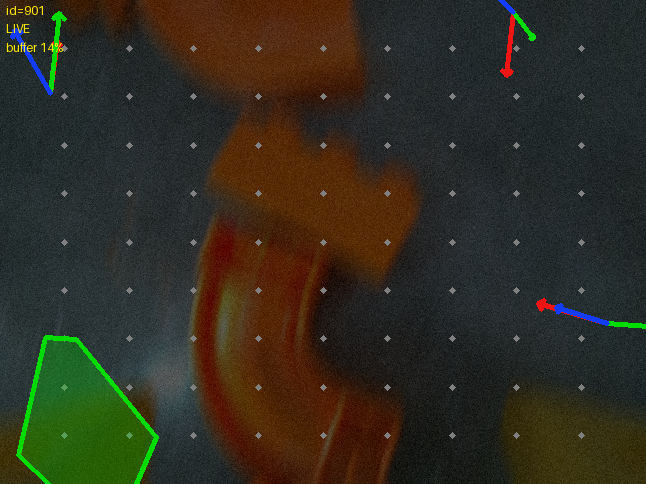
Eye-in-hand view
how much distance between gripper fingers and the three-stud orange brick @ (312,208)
4.5 centimeters.

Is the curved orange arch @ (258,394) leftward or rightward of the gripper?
Left.

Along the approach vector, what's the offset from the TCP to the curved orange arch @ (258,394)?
1.3 centimeters.

